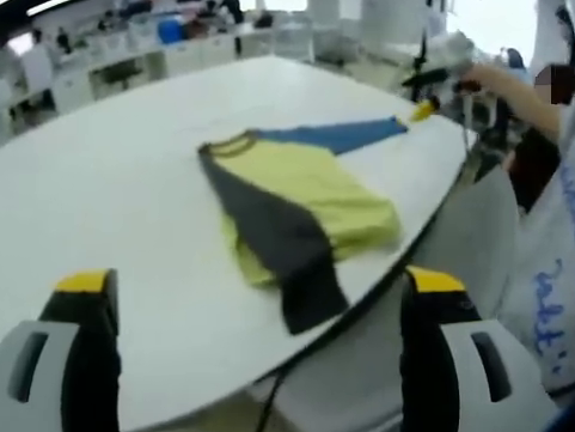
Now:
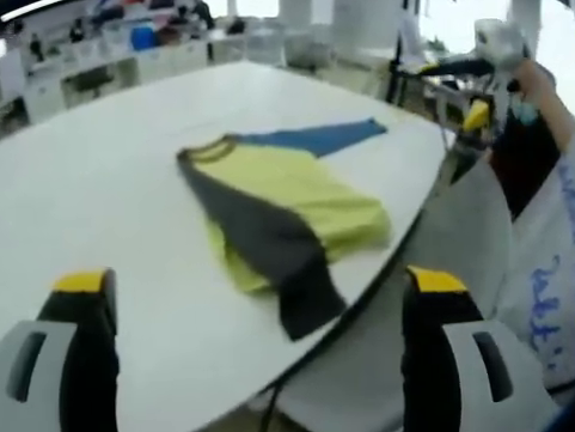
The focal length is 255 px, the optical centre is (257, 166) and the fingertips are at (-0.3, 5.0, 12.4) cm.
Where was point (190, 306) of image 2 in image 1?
[198, 296]
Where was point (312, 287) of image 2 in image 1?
[316, 285]
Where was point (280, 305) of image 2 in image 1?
[283, 301]
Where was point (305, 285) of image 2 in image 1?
[309, 282]
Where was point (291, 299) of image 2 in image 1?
[293, 296]
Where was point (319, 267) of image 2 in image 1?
[326, 265]
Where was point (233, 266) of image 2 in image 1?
[243, 257]
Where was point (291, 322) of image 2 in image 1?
[292, 317]
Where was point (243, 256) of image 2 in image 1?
[253, 249]
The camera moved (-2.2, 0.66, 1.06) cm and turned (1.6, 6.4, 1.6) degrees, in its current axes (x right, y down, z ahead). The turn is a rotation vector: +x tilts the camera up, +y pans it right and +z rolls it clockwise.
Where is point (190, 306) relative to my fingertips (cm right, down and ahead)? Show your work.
Match in image 1: (198, 296)
Lens distortion: too large to triangulate
Depth: about 28.1 cm
Right of the camera: about -8.5 cm
Down from the camera: about 17.9 cm
From the fingertips = (right, down, depth) - fingertips = (-8.5, 17.9, 28.1) - (-0.3, 5.0, 12.4) = (-8.2, 12.9, 15.7) cm
Between the fingers? no
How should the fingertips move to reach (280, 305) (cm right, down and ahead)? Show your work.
Match in image 1: (283, 301)
Lens distortion: large, but it mostly cancels out here
Without the rotation = (283, 301) rotated by (-1.6, -6.4, -1.6) degrees = (258, 309)
Parallax in x = 258 - 280 = -22 px
Pixels from centre = 258 - 257 = 1 px
Depth = (focal length * move right - pixels from centre * move ahead) / parallax = (255 * (-2.2) - 1 * 1.06) / (-22) = (-561 - 1.06) / (-22) = -562.06 / (-22) = 25.5 cm
Right of the camera: about 2.6 cm
Down from the camera: about 15.6 cm
From the fingertips = (right, down, depth) - fingertips = (2.6, 15.6, 25.5) - (-0.3, 5.0, 12.4) = (2.9, 10.6, 13.1) cm
Between the fingers? no
